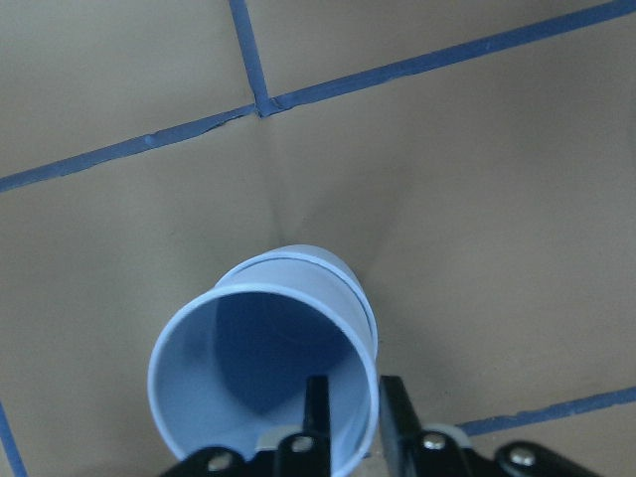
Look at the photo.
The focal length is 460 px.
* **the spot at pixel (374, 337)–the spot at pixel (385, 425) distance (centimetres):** 9
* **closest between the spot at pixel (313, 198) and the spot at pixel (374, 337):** spot at pixel (374, 337)
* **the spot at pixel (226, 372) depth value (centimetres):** 20
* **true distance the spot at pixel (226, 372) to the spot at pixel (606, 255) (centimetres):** 24
